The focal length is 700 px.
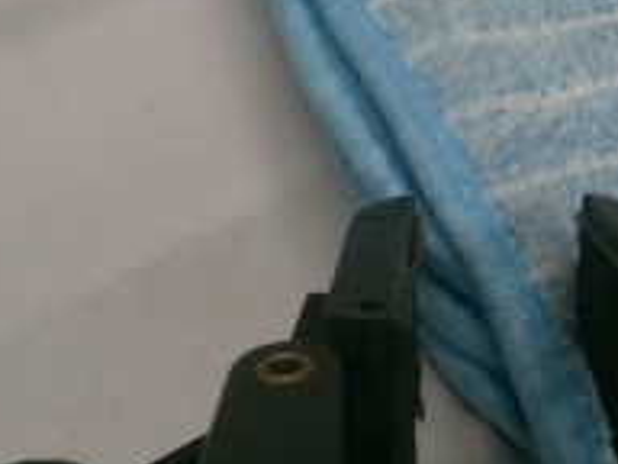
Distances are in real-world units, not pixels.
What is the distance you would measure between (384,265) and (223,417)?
0.03 meters

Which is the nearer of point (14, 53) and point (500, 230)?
point (500, 230)

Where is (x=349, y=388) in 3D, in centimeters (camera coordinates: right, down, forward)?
(0.4, 1.6, 7.2)

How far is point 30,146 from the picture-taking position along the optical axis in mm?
126

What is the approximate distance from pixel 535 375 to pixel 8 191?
0.09m

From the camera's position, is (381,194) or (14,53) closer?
(381,194)

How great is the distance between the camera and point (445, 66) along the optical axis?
109mm

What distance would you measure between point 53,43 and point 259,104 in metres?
0.04

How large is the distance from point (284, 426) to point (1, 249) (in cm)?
7.5

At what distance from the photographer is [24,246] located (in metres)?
0.12

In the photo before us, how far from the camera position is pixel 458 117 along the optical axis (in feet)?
0.32

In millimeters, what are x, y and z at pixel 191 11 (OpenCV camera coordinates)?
(-22, -43, 139)

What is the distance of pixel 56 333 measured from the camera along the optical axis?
114mm

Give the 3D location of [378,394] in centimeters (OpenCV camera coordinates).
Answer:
(0.7, 1.7, 7.2)

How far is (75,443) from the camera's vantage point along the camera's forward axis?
4.26 inches

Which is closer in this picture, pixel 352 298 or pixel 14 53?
pixel 352 298

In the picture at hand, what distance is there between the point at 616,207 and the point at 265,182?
0.06 m

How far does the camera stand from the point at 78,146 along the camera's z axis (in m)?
0.13

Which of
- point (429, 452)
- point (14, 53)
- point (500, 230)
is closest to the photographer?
point (500, 230)

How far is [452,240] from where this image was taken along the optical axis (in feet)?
0.30

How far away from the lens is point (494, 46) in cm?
11.7

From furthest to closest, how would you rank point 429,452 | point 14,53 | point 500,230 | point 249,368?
point 14,53 → point 429,452 → point 500,230 → point 249,368

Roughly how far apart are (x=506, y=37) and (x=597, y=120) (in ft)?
0.09
